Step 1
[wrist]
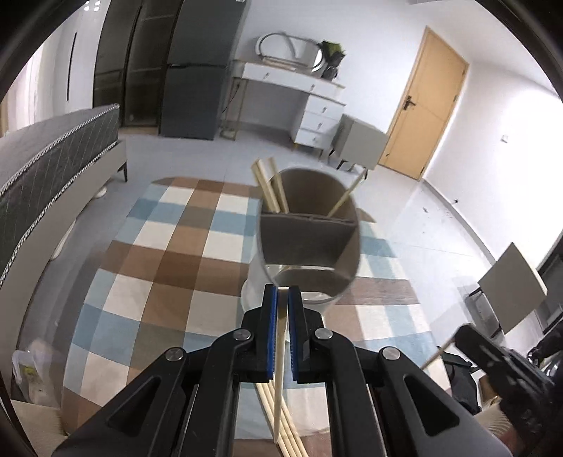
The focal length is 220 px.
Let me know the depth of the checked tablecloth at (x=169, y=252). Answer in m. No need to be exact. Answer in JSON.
{"value_m": 0.3}
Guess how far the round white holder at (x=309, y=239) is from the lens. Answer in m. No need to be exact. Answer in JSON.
{"value_m": 0.2}
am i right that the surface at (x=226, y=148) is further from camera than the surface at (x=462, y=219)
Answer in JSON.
{"value": false}
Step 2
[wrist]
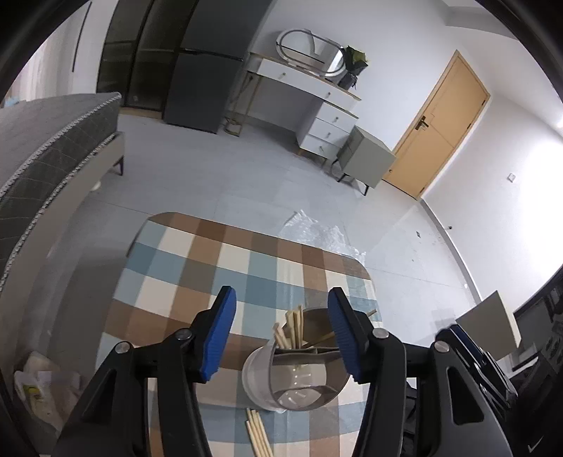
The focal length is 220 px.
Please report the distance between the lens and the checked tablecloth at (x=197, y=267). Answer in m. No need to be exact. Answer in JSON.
{"value_m": 0.4}
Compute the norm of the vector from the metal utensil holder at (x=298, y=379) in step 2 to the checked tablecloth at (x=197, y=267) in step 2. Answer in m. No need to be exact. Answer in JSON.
{"value_m": 0.3}
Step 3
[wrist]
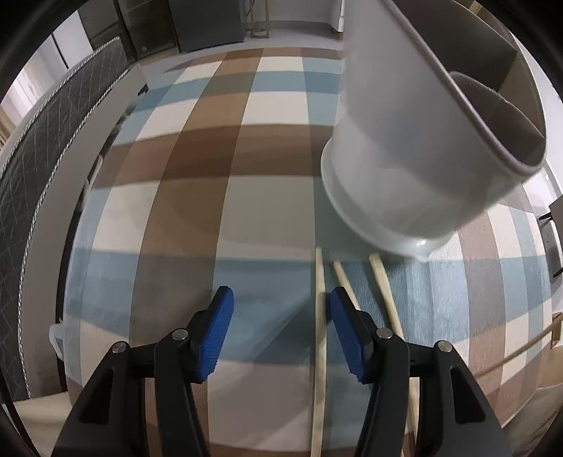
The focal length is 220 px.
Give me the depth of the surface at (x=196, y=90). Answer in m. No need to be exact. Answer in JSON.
{"value_m": 0.2}
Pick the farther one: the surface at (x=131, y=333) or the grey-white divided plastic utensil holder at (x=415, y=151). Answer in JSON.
{"value": "surface at (x=131, y=333)"}
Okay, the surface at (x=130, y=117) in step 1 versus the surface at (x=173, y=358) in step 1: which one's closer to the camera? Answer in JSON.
{"value": "surface at (x=173, y=358) in step 1"}
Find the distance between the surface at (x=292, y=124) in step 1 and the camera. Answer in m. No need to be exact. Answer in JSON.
{"value_m": 2.1}
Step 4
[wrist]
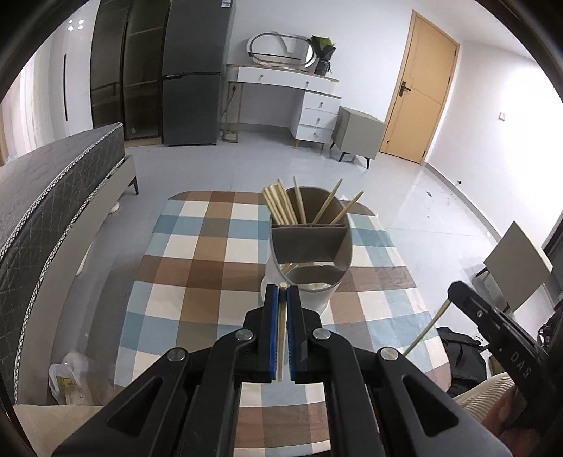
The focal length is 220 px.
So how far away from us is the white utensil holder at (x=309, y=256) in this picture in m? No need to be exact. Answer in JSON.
{"value_m": 0.3}
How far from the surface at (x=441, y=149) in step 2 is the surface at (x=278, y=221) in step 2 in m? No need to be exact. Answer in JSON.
{"value_m": 2.6}
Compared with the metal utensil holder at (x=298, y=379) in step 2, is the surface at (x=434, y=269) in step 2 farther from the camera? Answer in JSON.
{"value": true}
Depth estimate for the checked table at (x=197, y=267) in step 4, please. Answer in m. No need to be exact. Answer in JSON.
{"value_m": 0.4}
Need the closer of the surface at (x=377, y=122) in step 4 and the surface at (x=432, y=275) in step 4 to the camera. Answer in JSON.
{"value": "surface at (x=432, y=275) in step 4"}
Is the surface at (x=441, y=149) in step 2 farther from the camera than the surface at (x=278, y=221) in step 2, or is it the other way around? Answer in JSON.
{"value": "surface at (x=441, y=149) in step 2"}
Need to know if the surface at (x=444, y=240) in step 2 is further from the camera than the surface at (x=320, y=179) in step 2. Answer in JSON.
{"value": true}
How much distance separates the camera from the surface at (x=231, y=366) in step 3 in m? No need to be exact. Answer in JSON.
{"value_m": 0.1}
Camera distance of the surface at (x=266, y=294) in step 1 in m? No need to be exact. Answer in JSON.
{"value_m": 0.1}
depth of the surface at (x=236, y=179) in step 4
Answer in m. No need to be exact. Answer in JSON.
{"value_m": 1.3}
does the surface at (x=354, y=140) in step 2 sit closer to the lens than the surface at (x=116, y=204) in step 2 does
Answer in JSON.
{"value": false}
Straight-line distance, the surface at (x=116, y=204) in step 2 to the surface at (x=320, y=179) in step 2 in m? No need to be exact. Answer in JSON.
{"value_m": 1.4}
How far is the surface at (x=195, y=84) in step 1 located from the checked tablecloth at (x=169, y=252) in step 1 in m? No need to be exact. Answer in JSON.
{"value_m": 1.6}
